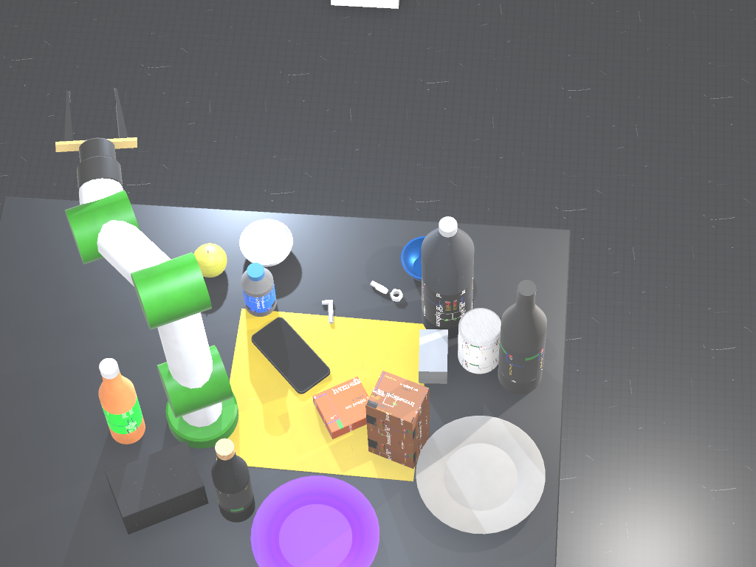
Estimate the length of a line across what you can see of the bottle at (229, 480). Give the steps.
True size ~ 5.9 cm
Edge pixels: (213, 484), (249, 476)
Size in the image = sqrt((249 - 213)**2 + (484 - 476)**2) = 37 px
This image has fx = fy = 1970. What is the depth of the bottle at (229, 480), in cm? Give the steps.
Distance = focal length * true size / size in the image = 1970 * 5.9 / 37 = 314.1 cm
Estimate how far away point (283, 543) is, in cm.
324.6
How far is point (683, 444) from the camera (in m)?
3.984
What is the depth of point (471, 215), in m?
4.269
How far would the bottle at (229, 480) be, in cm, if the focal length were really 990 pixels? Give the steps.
Distance = focal length * true size / size in the image = 990 * 5.9 / 37 = 157.9 cm
